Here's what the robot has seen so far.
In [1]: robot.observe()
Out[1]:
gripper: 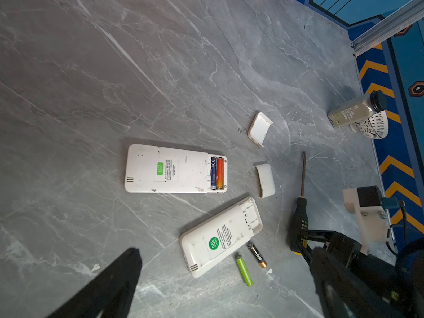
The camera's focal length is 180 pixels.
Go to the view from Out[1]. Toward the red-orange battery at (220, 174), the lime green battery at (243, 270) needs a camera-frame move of 4 cm left, 14 cm up and 0 cm forward.
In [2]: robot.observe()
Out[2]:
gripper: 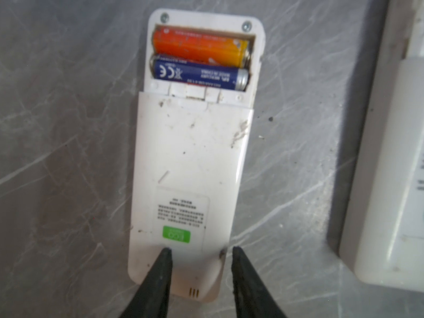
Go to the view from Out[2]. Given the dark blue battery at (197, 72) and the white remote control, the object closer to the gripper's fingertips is the white remote control.
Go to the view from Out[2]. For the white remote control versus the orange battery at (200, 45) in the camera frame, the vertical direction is down.
